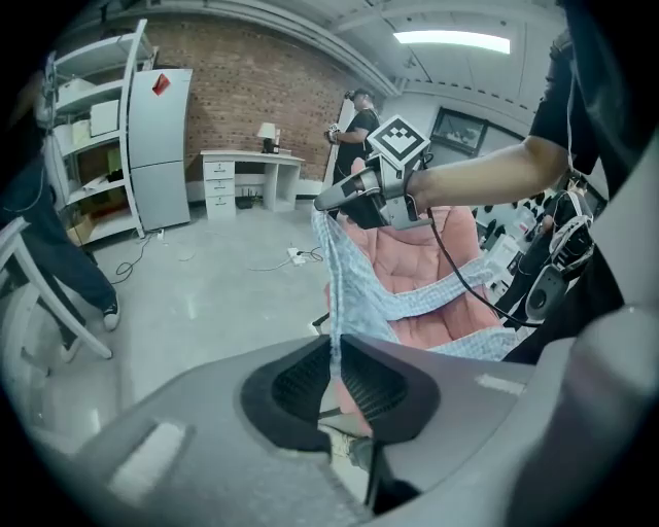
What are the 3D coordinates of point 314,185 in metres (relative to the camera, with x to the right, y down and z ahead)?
(-0.374, -1.357, 2.794)

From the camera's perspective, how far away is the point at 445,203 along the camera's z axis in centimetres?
21.0

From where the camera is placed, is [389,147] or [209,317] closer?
[389,147]

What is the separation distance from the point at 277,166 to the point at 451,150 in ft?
10.251

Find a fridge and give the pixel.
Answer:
(160, 145)

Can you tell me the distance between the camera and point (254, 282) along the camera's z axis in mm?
1007

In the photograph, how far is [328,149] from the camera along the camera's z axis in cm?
250.8

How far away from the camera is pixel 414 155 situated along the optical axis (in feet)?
0.551

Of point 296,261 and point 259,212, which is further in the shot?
point 259,212

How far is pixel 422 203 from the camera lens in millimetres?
216

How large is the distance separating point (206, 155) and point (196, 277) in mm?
1163

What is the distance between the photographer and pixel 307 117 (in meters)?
1.897

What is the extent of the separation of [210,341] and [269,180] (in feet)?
6.445

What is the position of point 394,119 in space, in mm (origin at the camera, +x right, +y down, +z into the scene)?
(85, -192, 167)

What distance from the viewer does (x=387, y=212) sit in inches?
8.54

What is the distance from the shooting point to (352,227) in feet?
1.354

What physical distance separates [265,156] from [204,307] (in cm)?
163.2

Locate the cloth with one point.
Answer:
[345, 279]

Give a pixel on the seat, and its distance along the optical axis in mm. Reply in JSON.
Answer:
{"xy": [412, 258], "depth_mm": 607}

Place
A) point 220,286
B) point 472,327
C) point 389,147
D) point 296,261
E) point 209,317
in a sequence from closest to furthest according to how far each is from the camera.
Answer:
point 389,147 → point 472,327 → point 209,317 → point 220,286 → point 296,261
